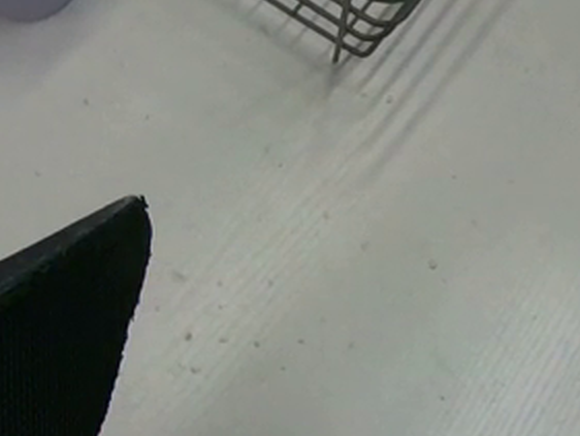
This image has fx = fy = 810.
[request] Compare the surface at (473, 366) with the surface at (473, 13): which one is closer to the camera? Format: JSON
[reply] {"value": "surface at (473, 366)"}
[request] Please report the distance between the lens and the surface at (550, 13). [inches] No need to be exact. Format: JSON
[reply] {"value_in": 18}
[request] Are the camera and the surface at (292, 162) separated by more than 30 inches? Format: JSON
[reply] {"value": false}
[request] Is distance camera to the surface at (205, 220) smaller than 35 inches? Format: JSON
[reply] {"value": true}
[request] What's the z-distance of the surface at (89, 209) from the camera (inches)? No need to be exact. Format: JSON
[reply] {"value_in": 16}
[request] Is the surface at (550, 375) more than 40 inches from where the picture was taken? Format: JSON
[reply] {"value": false}
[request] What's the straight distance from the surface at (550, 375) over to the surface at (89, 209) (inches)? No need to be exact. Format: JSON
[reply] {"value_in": 9}
